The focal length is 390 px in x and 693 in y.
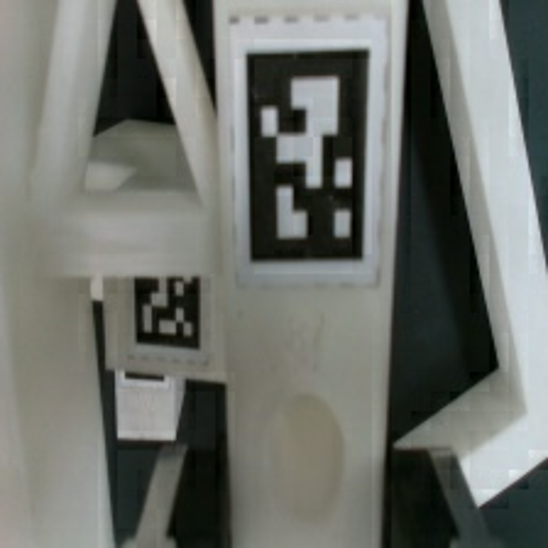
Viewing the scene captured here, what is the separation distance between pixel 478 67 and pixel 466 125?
0.055ft

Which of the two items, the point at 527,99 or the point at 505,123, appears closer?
the point at 505,123

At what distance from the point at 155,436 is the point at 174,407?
14 millimetres

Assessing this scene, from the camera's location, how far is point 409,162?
20.8cm

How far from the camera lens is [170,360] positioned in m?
0.122

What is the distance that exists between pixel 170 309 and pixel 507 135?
15.5cm

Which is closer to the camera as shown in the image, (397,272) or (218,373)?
(218,373)

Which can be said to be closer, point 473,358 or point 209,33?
point 209,33

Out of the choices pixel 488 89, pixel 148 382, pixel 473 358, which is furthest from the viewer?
pixel 473 358

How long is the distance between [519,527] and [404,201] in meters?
0.145

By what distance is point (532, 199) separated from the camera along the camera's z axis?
0.182 metres

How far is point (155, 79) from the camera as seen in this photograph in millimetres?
204

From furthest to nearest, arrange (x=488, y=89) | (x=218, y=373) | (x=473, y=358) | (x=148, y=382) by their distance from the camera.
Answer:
(x=473, y=358) > (x=148, y=382) > (x=488, y=89) > (x=218, y=373)

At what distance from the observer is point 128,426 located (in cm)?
20.1

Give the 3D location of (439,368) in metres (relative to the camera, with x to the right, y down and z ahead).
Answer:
(0.095, 0.033, 0.229)

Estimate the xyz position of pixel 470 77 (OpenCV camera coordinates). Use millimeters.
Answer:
(86, -48, 173)

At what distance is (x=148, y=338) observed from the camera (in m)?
0.121

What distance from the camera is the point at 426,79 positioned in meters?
0.201

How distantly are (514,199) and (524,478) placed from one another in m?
0.116

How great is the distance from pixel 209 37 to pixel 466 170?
13.7cm

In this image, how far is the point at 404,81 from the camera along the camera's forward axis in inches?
7.93

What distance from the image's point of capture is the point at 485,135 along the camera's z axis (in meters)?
0.177

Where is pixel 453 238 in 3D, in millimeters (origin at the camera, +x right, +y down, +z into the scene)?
(98, -10, 215)
